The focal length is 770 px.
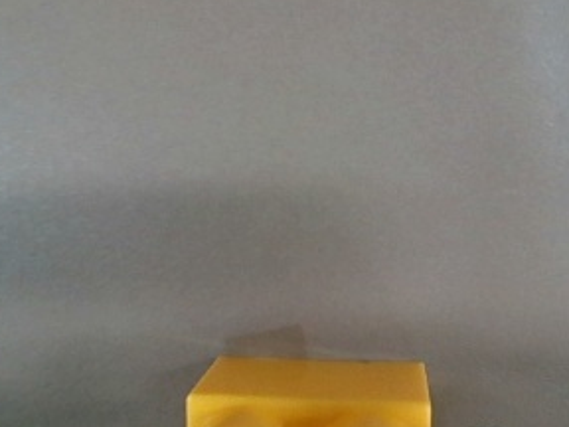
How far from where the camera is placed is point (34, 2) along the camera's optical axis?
0.23 m

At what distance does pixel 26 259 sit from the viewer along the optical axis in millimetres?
238

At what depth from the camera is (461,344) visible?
226 mm

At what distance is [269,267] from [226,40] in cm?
6.9

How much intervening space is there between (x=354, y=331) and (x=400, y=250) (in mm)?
27

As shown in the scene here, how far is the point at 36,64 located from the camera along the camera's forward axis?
23.3 cm

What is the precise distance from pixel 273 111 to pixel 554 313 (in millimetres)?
100

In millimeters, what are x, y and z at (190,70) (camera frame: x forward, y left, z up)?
(228, 28, 43)

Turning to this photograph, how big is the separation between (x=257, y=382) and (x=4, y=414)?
87mm

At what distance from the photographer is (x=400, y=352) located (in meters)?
0.23

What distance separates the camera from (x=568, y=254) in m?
0.22

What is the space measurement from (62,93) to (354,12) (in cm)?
9.2

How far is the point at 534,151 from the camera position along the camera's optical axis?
0.22 m

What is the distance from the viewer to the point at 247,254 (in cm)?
23.1

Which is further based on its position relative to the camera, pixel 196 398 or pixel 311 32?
pixel 311 32

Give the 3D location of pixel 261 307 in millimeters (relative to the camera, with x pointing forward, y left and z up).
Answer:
(231, 7, -28)

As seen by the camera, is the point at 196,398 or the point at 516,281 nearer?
the point at 196,398

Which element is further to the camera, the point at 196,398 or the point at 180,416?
the point at 180,416

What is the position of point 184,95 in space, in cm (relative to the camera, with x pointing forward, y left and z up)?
(22.9, 3.0, 3.6)

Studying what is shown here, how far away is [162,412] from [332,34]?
124 mm

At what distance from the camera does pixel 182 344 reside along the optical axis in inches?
9.24
